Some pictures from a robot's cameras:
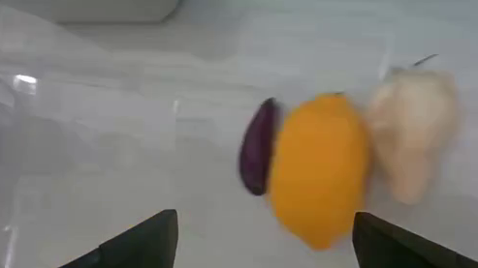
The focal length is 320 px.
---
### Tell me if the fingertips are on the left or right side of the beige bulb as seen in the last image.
left

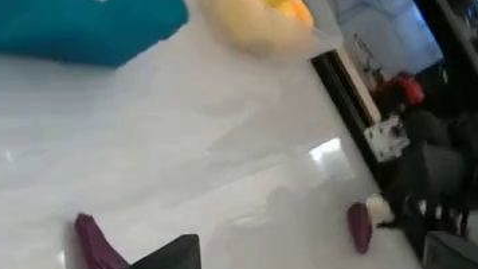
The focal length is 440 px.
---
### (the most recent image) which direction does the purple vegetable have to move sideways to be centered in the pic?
right

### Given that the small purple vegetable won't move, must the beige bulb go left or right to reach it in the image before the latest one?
left

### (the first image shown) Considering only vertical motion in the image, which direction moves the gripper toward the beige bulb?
up

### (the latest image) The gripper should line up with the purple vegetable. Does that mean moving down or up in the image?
down

